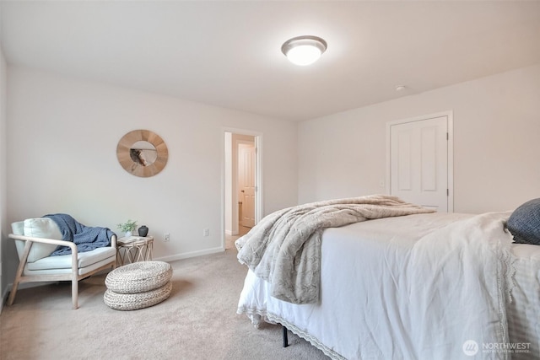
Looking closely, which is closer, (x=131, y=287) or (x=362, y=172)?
(x=131, y=287)

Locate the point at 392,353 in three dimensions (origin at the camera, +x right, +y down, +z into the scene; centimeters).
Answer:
(53, 76, 112)

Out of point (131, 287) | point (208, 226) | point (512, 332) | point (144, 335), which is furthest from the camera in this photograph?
point (208, 226)

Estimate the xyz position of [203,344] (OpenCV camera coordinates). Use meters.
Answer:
(-0.45, 1.12, 1.75)

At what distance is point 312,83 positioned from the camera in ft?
10.6

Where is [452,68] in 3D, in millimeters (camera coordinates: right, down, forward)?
(1986, -1211, 2797)

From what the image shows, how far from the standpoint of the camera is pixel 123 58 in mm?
2582

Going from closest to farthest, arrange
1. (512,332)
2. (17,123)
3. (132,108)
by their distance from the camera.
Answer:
(512,332)
(17,123)
(132,108)

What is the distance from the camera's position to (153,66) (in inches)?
108

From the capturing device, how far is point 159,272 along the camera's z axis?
7.83ft

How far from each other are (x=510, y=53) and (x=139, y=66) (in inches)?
147

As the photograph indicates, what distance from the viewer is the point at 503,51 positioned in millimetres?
2447

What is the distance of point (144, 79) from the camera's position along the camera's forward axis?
312cm

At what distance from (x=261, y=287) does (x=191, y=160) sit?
8.79 feet

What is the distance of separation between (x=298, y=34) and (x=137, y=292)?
2601 millimetres

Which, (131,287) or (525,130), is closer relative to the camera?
(131,287)

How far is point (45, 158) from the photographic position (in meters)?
2.90

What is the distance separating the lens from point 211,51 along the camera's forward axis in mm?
2416

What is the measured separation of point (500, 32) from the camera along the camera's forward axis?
6.97 ft

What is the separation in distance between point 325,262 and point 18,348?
211cm

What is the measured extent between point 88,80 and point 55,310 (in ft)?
8.36

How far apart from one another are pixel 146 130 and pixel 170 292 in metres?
2.20
